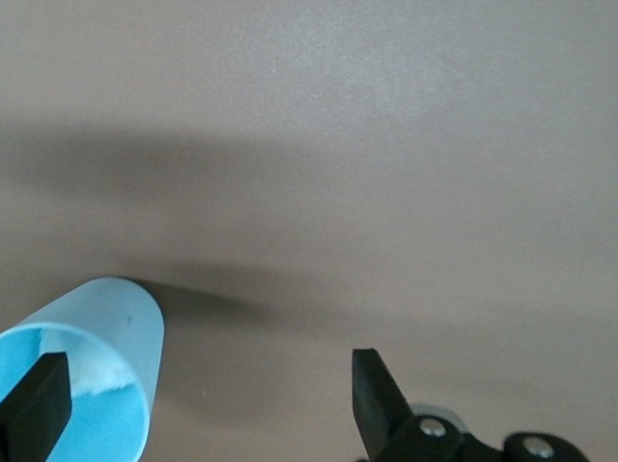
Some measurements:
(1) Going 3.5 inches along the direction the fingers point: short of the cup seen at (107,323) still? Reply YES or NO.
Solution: NO
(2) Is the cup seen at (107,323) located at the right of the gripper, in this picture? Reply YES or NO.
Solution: NO
